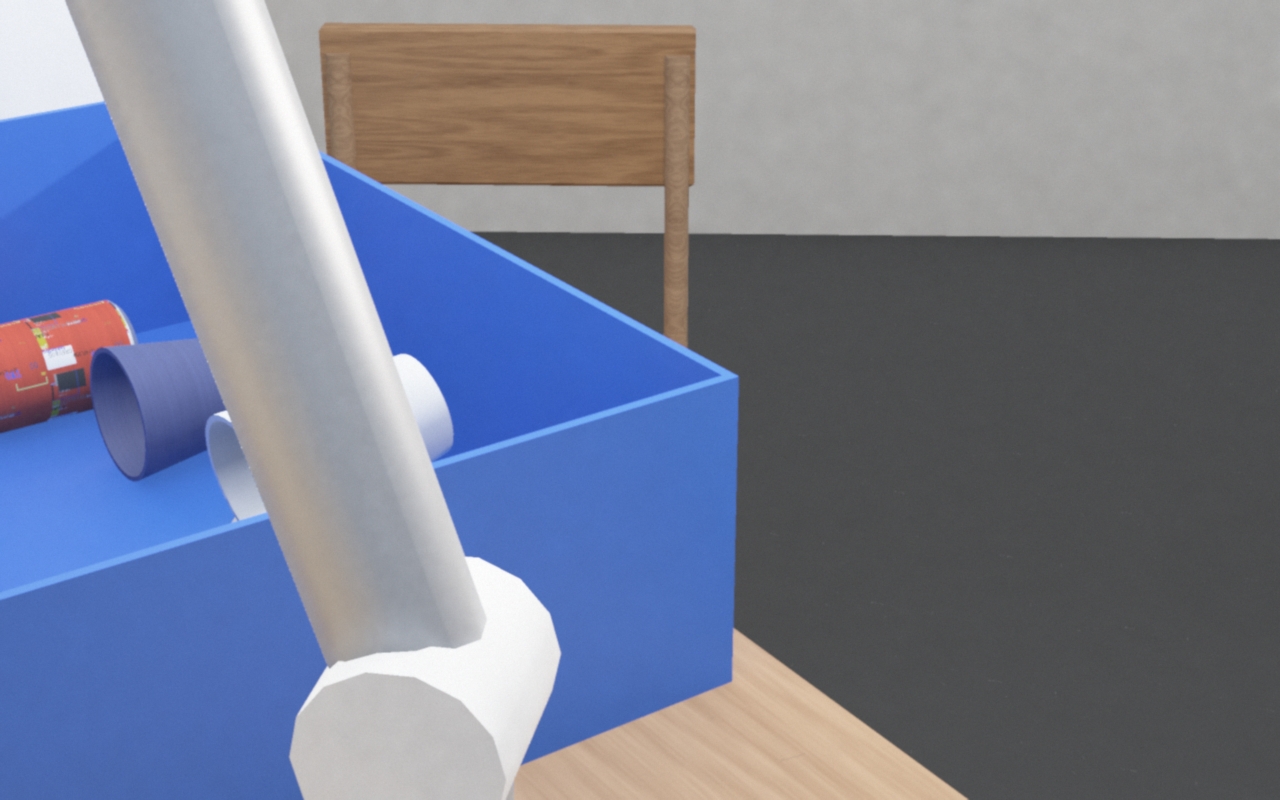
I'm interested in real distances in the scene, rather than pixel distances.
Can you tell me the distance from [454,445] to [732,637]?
261 mm

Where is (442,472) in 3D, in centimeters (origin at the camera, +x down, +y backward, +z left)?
(3.2, -93.4, 8.6)

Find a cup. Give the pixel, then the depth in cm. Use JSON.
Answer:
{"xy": [162, 399], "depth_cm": 125.1}

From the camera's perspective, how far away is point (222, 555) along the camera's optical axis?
881mm

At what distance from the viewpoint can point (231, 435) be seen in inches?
40.87

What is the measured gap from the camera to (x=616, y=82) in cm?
240.2

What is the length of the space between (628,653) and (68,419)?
1.635 feet

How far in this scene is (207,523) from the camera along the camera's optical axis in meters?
1.239

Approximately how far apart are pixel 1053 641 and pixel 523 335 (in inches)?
70.86

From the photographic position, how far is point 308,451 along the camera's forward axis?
0.658 metres

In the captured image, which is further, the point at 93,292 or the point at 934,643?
the point at 934,643

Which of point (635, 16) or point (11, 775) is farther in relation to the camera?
point (635, 16)

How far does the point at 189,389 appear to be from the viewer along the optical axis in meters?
1.263

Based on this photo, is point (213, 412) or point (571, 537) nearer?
point (571, 537)

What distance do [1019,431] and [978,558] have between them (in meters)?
0.434

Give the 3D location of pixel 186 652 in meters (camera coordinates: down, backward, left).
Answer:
(0.104, -0.887, 0.188)

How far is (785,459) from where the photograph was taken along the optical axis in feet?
10.874

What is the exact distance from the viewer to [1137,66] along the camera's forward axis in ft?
13.328
